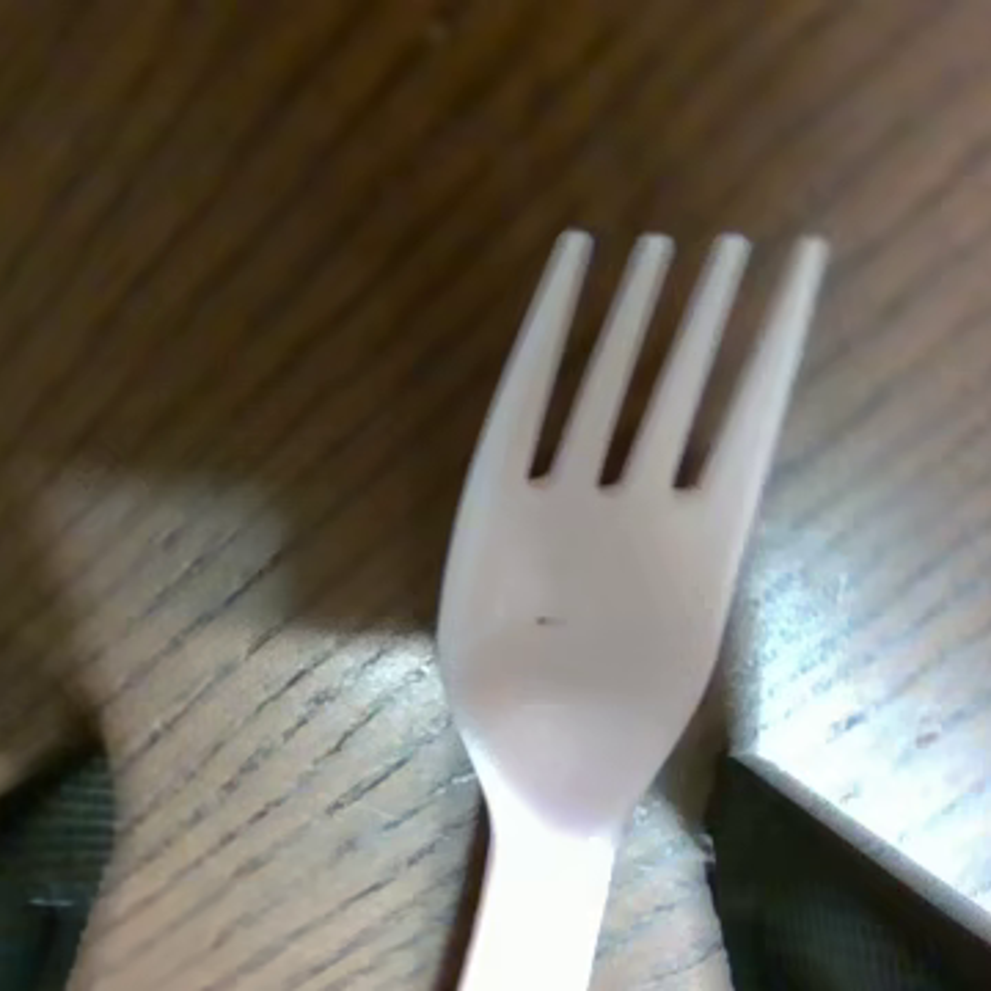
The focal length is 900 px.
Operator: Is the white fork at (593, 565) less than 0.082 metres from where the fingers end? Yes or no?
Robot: yes
